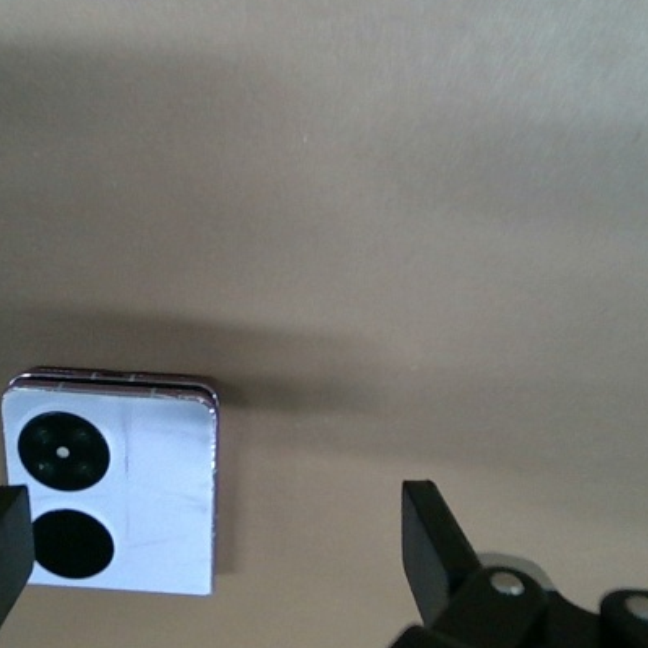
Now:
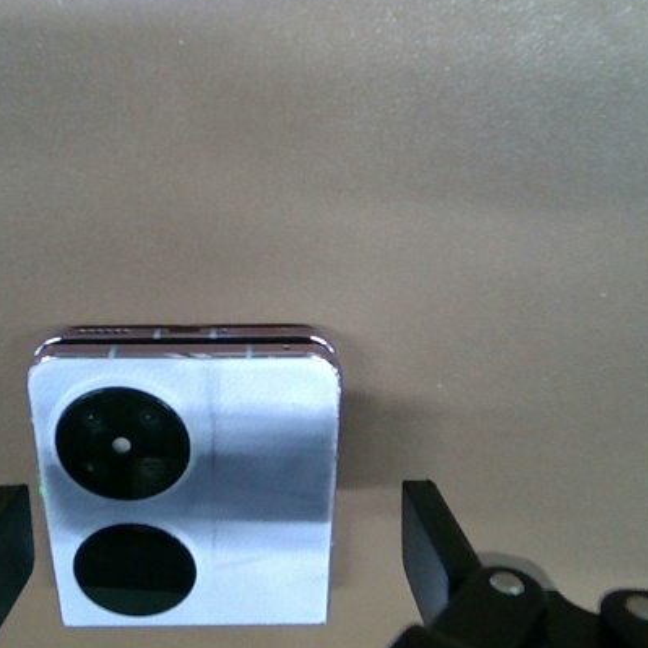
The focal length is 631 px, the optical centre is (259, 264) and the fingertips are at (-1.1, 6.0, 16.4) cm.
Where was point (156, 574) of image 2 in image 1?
[85, 547]
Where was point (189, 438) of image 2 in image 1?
[109, 451]
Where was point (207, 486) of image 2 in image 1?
[122, 486]
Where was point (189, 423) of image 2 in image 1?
[109, 440]
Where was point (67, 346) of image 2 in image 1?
[30, 381]
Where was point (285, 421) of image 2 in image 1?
[176, 443]
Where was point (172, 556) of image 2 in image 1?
[97, 535]
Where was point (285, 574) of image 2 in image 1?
[178, 555]
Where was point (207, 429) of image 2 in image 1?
[122, 445]
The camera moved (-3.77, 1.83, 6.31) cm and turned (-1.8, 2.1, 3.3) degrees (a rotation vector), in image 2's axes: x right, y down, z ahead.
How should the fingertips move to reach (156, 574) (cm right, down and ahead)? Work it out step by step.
Same point in image 1: (85, 547)
Lens distortion: small
With the camera's turn undone = (85, 547) rotated by (1.8, -2.1, -3.3) degrees = (78, 536)
Parallax in x = 78 - 156 = -78 px
Pixels from centre = 78 - 259 = -181 px
Depth = (focal length · move right - pixels from centre · move ahead) / parallax = (631 · (-3.77) - (-181) · 6.31) / (-78) = (-2378.87 - (-1142.11)) / (-78) = -1236.76 / (-78) = 15.9 cm
Right of the camera = (x - centre x) · depth / focal length = (156 - 259) · 15.9 / 631 = -2.6 cm
Down from the camera = (y - centre y) · depth / focal length = (574 - 264) · 15.9 / 631 = 7.8 cm
From the fingertips = (right, down, depth) - fingertips = (-2.6, 7.8, 15.9) - (-1.1, 6.0, 16.4) = (-1.5, 1.8, -0.5) cm
Between the fingers? no
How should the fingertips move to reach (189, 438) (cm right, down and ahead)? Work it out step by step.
Same point in image 1: (109, 451)
Lens distortion: small
With the camera's turn undone = (109, 451) rotated by (1.8, -2.1, -3.3) degrees = (96, 440)
Parallax in x = 96 - 189 = -93 px
Pixels from centre = 96 - 259 = -163 px
Depth = (focal length · move right - pixels from centre · move ahead) / parallax = (631 · (-3.77) - (-163) · 6.31) / (-93) = (-2378.87 - (-1028.53)) / (-93) = -1350.34 / (-93) = 14.5 cm
Right of the camera = (x - centre x) · depth / focal length = (189 - 259) · 14.5 / 631 = -1.6 cm
Down from the camera = (y - centre y) · depth / focal length = (438 - 264) · 14.5 / 631 = 4.0 cm
From the fingertips = (right, down, depth) - fingertips = (-1.6, 4.0, 14.5) - (-1.1, 6.0, 16.4) = (-0.5, -2.0, -1.9) cm
Between the fingers? no
